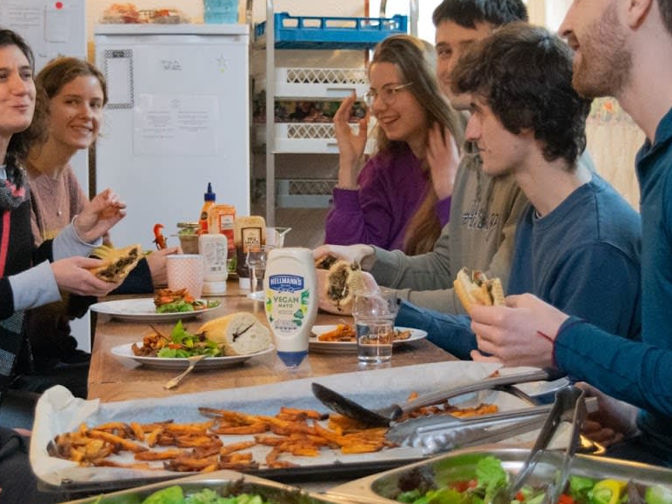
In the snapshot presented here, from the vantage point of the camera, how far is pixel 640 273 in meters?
2.05

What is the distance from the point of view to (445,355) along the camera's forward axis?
2.18 m

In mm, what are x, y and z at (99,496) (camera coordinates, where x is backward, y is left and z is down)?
(-1152, 215, 222)

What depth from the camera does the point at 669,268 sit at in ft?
5.28

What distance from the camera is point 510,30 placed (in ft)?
7.44

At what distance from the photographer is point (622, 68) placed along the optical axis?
5.65 feet

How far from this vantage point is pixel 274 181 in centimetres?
646

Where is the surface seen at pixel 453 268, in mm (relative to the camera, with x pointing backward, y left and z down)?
(-3168, -289, 42)

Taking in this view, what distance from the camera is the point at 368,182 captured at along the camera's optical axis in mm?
3905

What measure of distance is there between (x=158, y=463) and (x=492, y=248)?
4.71 ft

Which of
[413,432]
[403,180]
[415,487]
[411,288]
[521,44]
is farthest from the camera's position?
[403,180]

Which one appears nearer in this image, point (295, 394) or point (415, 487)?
point (415, 487)

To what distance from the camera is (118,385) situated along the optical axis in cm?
196

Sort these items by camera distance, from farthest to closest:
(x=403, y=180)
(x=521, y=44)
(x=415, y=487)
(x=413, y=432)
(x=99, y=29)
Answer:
(x=99, y=29) > (x=403, y=180) > (x=521, y=44) > (x=413, y=432) > (x=415, y=487)

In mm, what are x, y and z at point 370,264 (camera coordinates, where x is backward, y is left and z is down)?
(-3184, -86, 31)

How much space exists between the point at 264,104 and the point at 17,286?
4.12 meters

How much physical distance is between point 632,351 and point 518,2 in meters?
1.87

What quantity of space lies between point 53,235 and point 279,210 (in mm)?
3169

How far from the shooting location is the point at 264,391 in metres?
1.75

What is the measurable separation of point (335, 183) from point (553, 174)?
4.38 m

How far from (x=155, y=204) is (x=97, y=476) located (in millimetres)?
4763

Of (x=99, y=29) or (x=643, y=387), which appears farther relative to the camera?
(x=99, y=29)

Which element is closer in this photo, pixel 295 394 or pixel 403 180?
pixel 295 394
